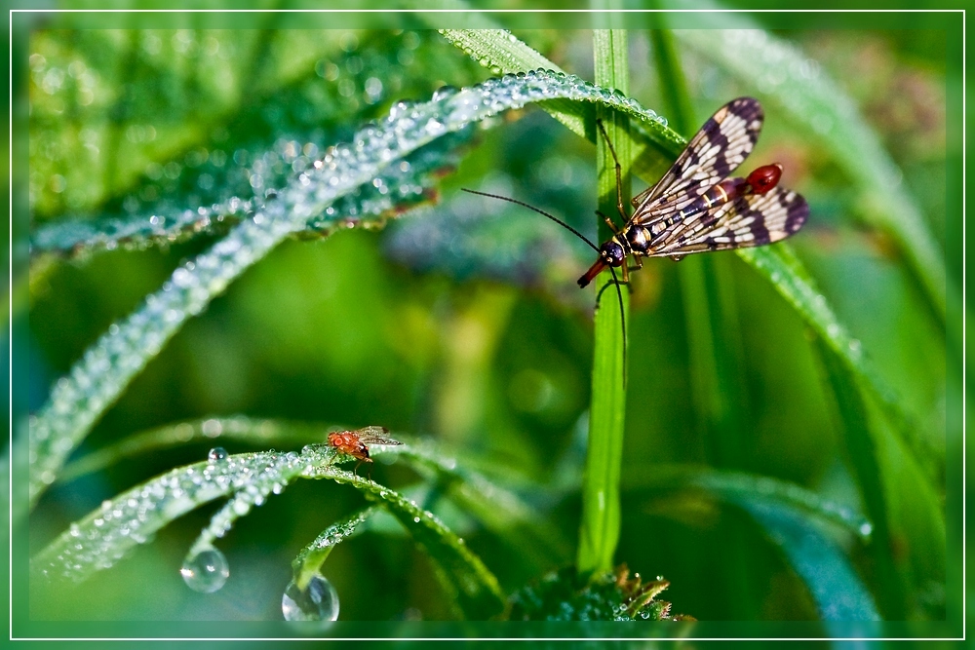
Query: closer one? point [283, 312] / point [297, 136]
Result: point [297, 136]
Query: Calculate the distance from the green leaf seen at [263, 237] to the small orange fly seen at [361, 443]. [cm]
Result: around 2.0 centimetres
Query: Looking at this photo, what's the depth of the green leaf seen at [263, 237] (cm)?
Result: around 8.4 centimetres
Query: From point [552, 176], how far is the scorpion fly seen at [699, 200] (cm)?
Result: around 3.5 centimetres
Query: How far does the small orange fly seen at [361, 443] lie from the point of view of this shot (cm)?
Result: around 9.6 centimetres
